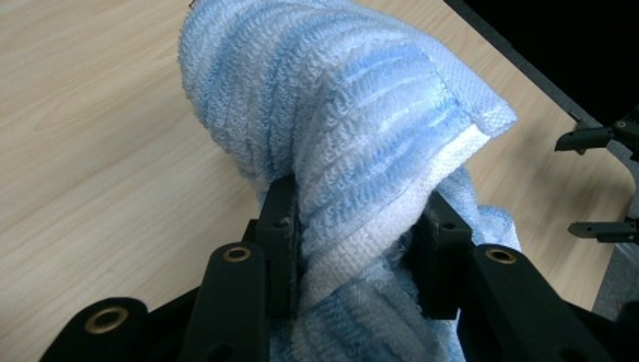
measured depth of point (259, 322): 0.052 m
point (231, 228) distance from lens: 0.235 m
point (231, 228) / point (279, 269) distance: 0.169 m
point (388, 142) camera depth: 0.078 m
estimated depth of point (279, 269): 0.075 m
